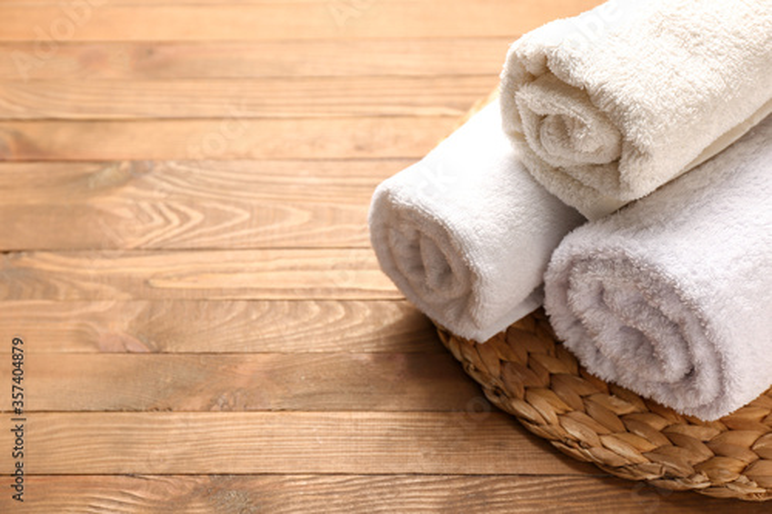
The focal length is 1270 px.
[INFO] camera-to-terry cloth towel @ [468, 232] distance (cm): 85.5
